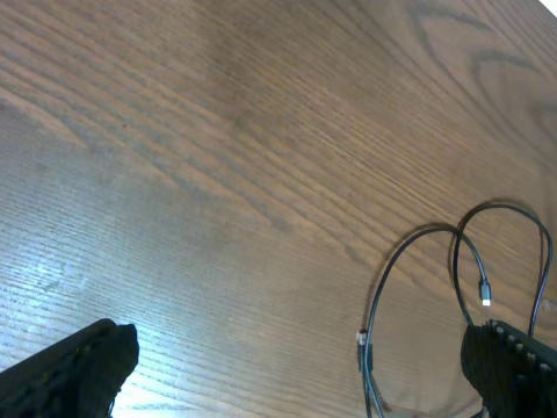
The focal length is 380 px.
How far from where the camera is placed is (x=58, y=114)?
286 millimetres

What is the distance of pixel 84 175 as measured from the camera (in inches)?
11.67

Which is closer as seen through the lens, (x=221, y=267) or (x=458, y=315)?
(x=221, y=267)

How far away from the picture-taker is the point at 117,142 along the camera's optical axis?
30.0 centimetres

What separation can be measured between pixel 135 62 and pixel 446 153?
1.019 feet

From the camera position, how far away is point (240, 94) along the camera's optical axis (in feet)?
1.056

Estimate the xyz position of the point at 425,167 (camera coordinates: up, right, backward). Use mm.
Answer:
(43, 155, -388)

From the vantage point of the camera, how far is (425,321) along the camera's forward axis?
0.416 m

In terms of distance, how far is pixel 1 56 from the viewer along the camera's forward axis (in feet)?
0.889

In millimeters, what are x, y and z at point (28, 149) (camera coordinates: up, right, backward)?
(43, -181, -283)

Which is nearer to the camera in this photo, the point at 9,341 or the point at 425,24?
the point at 9,341

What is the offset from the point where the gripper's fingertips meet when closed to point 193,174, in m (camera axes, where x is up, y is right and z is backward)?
(0.062, -0.076, -0.225)

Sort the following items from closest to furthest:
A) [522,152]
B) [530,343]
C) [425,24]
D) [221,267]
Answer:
[530,343]
[221,267]
[425,24]
[522,152]

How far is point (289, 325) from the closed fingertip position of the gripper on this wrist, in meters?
0.282

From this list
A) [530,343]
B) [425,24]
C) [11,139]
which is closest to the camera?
[530,343]

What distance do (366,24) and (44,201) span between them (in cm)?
31.0

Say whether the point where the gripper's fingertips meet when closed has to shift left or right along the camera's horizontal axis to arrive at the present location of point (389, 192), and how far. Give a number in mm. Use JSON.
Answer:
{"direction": "right", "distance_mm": 108}

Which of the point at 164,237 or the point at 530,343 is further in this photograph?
the point at 164,237

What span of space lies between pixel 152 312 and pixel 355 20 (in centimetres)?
31.7

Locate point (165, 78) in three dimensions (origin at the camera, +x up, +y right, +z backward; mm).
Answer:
(103, -89, -303)

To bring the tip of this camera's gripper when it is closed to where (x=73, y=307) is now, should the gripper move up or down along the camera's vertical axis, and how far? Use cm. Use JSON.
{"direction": "down", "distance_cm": 4.4}

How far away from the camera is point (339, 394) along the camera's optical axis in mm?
394

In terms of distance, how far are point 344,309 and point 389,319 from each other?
5.9cm

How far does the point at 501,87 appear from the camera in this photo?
404 millimetres

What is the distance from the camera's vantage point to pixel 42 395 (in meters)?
0.072

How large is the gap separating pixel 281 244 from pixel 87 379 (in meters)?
0.270

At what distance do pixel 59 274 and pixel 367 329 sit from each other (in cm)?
29.0
